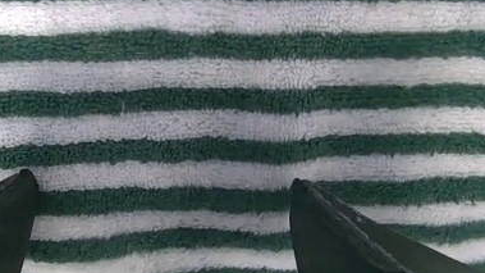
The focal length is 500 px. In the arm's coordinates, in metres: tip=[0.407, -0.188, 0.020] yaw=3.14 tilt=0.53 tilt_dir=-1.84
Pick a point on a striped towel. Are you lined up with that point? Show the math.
Striped towel: pixel (177, 16)
Going straight down, the gripper lands at: (159, 184)
Error right in the picture ≈ 0.005 m
Error up in the picture ≈ 0.050 m
Picture right, in the arm's axes = (cos(yaw), sin(yaw)) = (cos(3.14), sin(3.14)) = (-1.000, 0.002)
Picture up, in the arm's axes = (-sin(yaw), cos(yaw)) = (-0.002, -1.000)
Move = error right × picture right + error up × picture up = 0.005 × (-1.000, 0.002) + 0.050 × (-0.002, -1.000) = (-0.005, -0.050) m
Target = tip + move = (0.407, -0.188) + (-0.005, -0.050) = (0.402, -0.238) m
Length of the move = √((-0.005)² + (-0.050)²) = 0.050 m
Lined up (within 0.02 m)? 0.050 ≥ 0.02, so no
